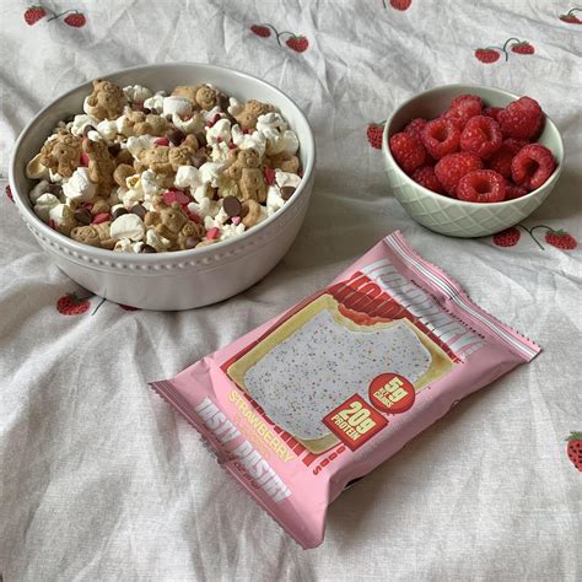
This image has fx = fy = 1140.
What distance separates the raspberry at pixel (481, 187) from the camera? 58.9 cm
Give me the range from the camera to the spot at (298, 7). 72.6 cm
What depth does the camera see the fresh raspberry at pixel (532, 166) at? 60.0 cm
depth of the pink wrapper 52.3 cm
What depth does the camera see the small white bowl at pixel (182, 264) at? 53.3 cm
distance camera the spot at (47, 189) 56.7 cm
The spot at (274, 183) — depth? 57.2 cm
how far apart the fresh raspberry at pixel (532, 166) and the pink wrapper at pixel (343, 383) 16.8 cm
